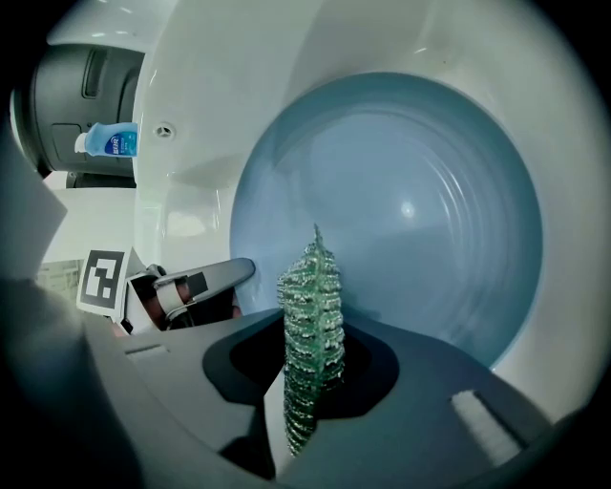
depth check: pixel <225, 210> beyond pixel <423, 222>? Answer yes or no.
=> Yes.
I need the actual distance from pixel <227, 217> to pixel <259, 285>, not the on-screen one. I need it in centimeters.
=> They're about 11.8 cm apart.
If I'm looking through this camera, how far away is pixel <389, 331> (centimeters)?
=> Somewhere near 6.4 cm.
